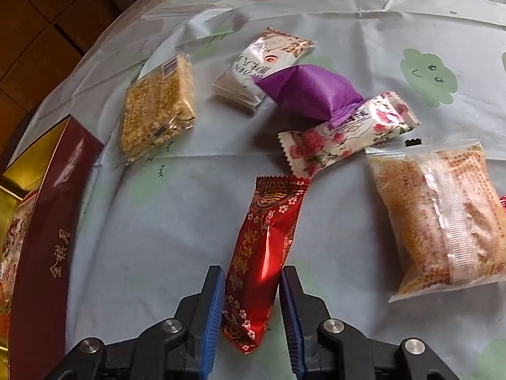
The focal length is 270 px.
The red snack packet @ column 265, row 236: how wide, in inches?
roughly 0.9in

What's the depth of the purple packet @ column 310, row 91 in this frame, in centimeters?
Close to 13.7cm.

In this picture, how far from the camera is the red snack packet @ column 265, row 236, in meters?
Looks like 0.116m.

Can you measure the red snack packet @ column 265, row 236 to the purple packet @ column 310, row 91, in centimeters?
About 8.1cm apart.

